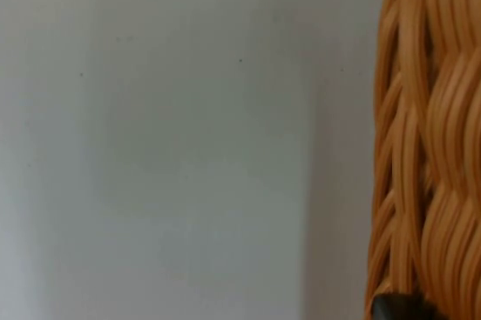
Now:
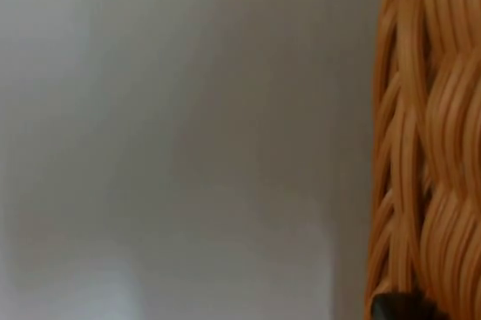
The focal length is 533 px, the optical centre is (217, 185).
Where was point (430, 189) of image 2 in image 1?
moved
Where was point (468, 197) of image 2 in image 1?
moved
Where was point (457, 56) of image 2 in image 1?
moved
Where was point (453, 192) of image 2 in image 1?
moved
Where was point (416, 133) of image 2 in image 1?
moved
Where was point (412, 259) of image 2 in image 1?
moved
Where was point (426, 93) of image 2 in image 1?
moved
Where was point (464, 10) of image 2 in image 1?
moved
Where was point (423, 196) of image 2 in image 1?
moved
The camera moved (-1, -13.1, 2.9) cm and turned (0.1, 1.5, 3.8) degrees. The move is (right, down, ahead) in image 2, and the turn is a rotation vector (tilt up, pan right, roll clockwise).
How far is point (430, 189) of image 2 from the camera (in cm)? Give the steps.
Match in image 1: it moved, so can't triangulate
Depth by eye ≈ 11.9 cm
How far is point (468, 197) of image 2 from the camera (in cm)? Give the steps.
Match in image 1: it moved, so can't triangulate
Depth by eye ≈ 10.6 cm
